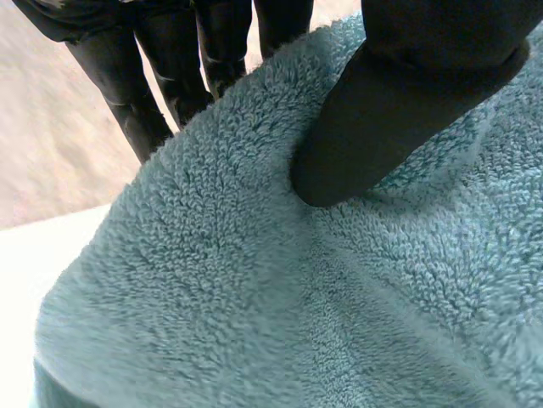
Does the spot at pixel [47, 260] appear closer to the camera than the spot at pixel [76, 190] in this picture? (yes/no)
Answer: yes
closer one? the spot at pixel [93, 100] / the spot at pixel [2, 102]
Answer: spot at pixel [2, 102]
How far does the spot at pixel [19, 281] lie from the point of view of this shot in mm?
Answer: 393
Give me the direct distance from the spot at pixel [76, 190] to the spot at pixel [47, 260]. Answer in mm.
Answer: 179
